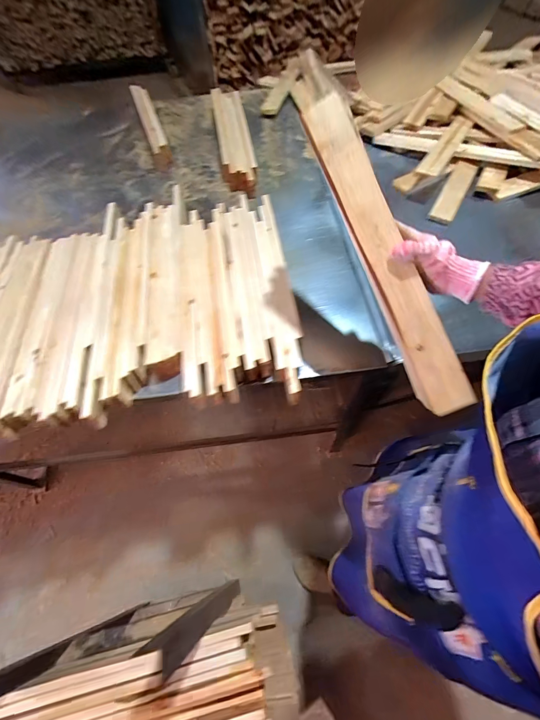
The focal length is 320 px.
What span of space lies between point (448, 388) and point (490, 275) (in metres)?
0.167

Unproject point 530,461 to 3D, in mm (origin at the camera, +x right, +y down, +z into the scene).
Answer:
(159, 62, 195)

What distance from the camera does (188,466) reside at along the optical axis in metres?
1.236

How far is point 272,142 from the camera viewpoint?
1.108 meters

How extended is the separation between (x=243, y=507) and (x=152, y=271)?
902 mm

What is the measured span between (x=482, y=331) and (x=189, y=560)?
114.1 centimetres

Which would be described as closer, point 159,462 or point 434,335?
point 434,335

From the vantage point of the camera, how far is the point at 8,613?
105.7 cm

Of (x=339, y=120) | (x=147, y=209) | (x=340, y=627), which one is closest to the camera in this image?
(x=339, y=120)

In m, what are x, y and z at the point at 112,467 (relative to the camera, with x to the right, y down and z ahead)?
(-0.576, 0.392, 1.170)

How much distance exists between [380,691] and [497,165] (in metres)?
1.606

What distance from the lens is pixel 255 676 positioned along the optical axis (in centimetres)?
54.9

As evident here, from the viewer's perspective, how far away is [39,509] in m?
1.188

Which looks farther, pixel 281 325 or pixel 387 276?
pixel 281 325

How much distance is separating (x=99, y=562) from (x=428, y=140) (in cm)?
183.2

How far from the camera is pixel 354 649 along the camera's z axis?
3.257 feet

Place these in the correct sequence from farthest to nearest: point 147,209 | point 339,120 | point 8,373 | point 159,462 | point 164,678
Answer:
point 159,462, point 147,209, point 8,373, point 164,678, point 339,120

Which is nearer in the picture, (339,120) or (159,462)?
(339,120)

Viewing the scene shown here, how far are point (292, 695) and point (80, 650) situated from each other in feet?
1.701

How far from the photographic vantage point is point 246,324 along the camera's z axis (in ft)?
2.183

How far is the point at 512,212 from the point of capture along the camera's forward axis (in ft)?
3.110

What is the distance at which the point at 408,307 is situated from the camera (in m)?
0.482

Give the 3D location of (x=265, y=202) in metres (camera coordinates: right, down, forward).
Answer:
(-0.012, -0.429, 0.868)
